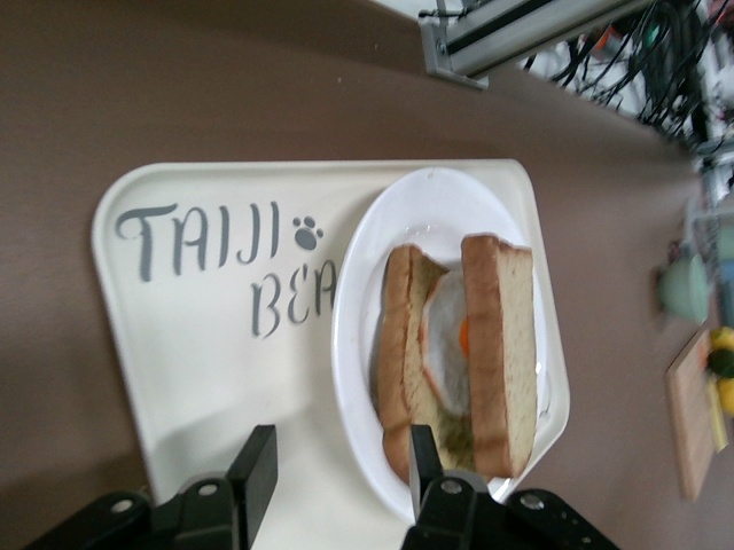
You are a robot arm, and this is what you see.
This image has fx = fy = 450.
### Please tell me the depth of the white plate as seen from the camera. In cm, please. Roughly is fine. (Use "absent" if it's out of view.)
Approximately 31 cm.

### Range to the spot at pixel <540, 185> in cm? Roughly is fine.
Approximately 48 cm.

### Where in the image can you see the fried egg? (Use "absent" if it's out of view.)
<449, 343>

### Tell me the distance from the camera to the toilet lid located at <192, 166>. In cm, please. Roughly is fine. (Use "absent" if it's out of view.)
absent

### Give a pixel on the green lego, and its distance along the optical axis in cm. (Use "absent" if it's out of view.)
absent

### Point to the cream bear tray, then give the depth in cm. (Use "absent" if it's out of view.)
<196, 343>, 20 cm

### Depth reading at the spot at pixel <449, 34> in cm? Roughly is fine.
Approximately 35 cm.

